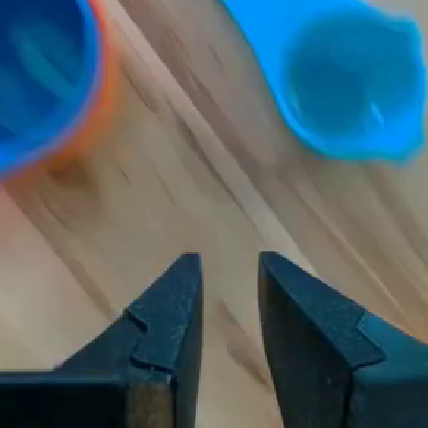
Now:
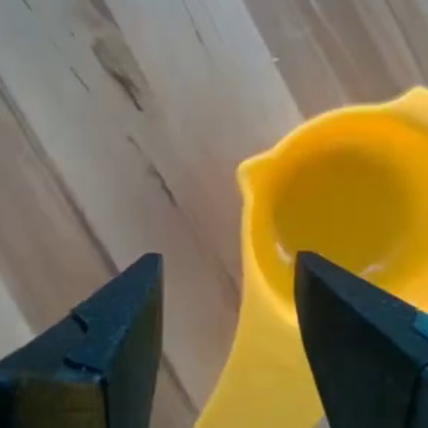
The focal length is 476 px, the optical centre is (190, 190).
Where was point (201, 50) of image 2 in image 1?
hidden
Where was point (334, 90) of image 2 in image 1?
hidden
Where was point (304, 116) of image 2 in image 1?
hidden
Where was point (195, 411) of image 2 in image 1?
out of view
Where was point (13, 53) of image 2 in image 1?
hidden
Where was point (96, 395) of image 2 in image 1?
on the gripper
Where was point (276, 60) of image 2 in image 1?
hidden
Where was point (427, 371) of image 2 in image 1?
on the gripper
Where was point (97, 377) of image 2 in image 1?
on the gripper
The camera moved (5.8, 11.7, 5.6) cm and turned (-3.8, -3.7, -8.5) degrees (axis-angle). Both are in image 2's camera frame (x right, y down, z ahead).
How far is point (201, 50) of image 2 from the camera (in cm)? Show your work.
Match in image 1: hidden, so can't triangulate
Depth by eye ~ 17.4 cm
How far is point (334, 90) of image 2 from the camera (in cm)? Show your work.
Match in image 1: hidden, so can't triangulate
Depth by eye ~ 17.3 cm
